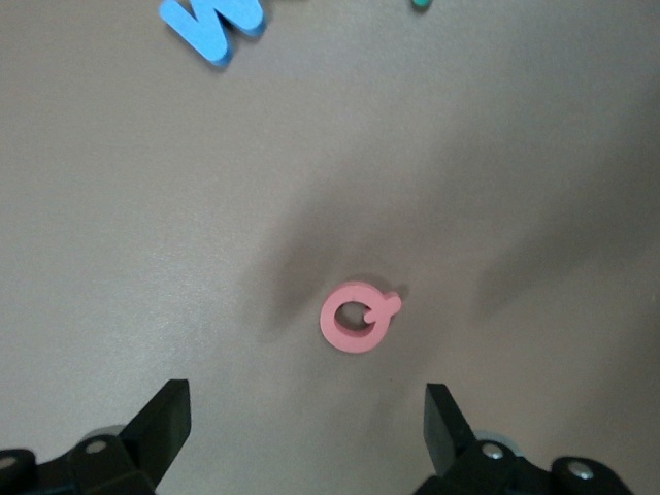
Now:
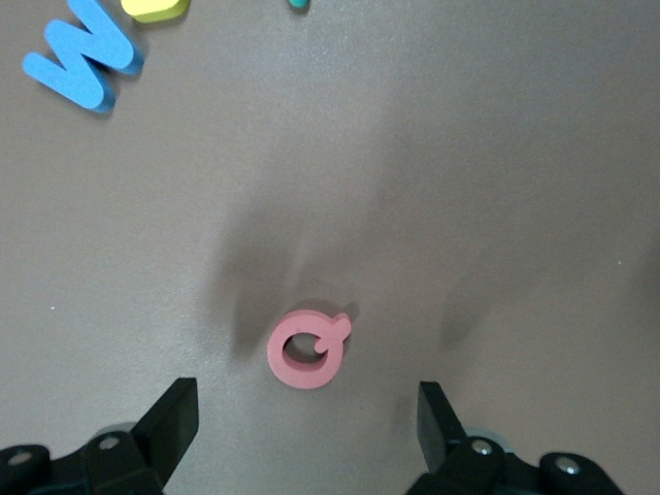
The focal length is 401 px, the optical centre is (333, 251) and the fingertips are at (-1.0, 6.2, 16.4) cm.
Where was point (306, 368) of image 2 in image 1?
[352, 334]
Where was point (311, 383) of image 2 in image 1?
[356, 347]
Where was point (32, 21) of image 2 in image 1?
out of view
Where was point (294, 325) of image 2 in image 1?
[349, 293]
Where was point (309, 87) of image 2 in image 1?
[411, 80]
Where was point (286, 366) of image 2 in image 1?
[335, 329]
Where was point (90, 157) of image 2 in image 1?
[197, 104]
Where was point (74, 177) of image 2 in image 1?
[178, 119]
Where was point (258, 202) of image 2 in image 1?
[336, 176]
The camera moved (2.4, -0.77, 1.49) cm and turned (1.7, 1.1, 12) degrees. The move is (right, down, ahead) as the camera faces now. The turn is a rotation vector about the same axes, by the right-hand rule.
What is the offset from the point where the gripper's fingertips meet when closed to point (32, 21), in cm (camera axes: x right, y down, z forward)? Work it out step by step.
Match in image 1: out of view, so can't triangulate
Depth ≈ 15.5 cm
Right of the camera = (x - centre x) × depth / focal length = (32 - 333) × 15.5 / 401 = -11.6 cm
Down from the camera = (y - centre y) × depth / focal length = (21 - 251) × 15.5 / 401 = -8.9 cm
Offset = (right, down, depth) - fingertips = (-11.6, -8.9, 15.5) - (-1.0, 6.2, 16.4) = (-10.6, -15.1, -0.9) cm
Is that point where the fingertips would close? no
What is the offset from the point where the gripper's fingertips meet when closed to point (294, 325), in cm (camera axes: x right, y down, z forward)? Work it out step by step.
Match in image 1: (349, 293)
Lens distortion: small
Without the rotation = (349, 293) rotated by (-1.7, -1.1, -12) degrees = (351, 301)
Shift in x = 351 - 294 = 57 px
Pixels from centre = 351 - 333 = 18 px
Depth = (focal length × move right - pixels from centre × move ahead) / shift = (401 × 2.4 - 18 × 1.49) / 57 = (962.4 - 26.82) / 57 = 935.58 / 57 = 16.4 cm
Right of the camera = (x - centre x) × depth / focal length = (294 - 333) × 16.4 / 401 = -1.6 cm
Down from the camera = (y - centre y) × depth / focal length = (325 - 251) × 16.4 / 401 = 3.0 cm
Offset = (right, down, depth) - fingertips = (-1.6, 3.0, 16.4) - (-1.0, 6.2, 16.4) = (-0.6, -3.2, 0.0) cm
Is that point where the fingertips would close? no
